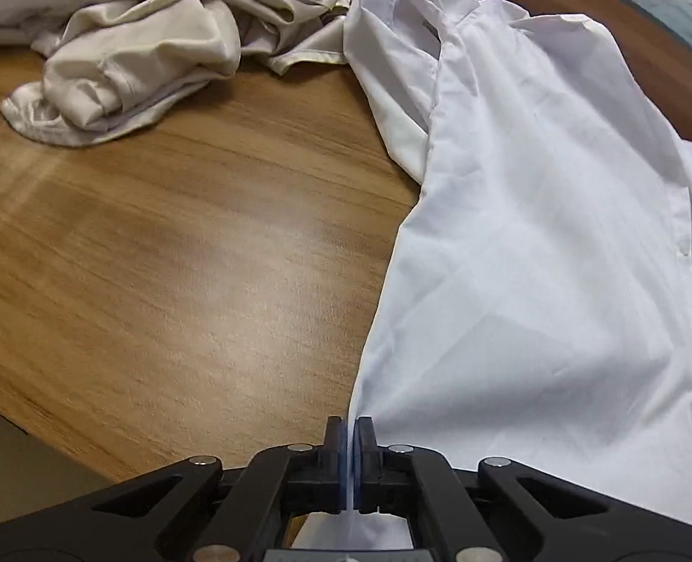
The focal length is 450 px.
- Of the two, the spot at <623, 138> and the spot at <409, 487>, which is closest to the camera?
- The spot at <409, 487>
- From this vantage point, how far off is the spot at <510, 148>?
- 26.1 cm
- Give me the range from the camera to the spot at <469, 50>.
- 30.9 cm
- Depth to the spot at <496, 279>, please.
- 20.3 cm
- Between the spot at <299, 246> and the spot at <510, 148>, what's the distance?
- 14.8 cm
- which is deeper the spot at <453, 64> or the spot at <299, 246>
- The spot at <453, 64>
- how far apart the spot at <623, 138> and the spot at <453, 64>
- 16.6 cm
